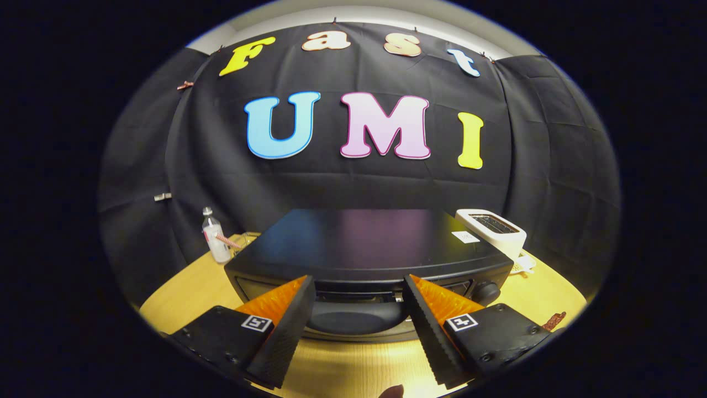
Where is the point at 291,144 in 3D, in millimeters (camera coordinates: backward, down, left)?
(-610, -266, 254)

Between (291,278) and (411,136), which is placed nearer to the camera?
(291,278)

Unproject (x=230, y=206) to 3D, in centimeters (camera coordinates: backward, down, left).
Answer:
(-63.3, 0.1, 54.9)

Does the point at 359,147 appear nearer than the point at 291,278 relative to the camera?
No

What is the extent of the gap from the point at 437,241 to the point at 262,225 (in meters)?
0.689

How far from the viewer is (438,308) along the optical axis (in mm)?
83

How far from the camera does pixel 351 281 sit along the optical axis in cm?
13.7

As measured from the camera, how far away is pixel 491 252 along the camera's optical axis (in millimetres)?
167

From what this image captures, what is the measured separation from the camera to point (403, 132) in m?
0.630

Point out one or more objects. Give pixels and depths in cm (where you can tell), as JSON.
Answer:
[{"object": "plastic bottle", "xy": [214, 235]}, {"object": "white toaster", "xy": [491, 228], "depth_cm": 32.0}, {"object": "black toaster oven", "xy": [364, 252], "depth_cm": 18.5}]

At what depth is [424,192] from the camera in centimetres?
69.5

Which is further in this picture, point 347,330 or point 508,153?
point 508,153

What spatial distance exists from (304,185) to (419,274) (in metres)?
0.595

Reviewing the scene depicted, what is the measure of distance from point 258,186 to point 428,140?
70.8 centimetres

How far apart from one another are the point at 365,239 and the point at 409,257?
63 millimetres

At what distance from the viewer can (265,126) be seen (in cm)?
57.7

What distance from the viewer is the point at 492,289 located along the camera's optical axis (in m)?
0.137

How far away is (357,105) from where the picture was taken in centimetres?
58.9
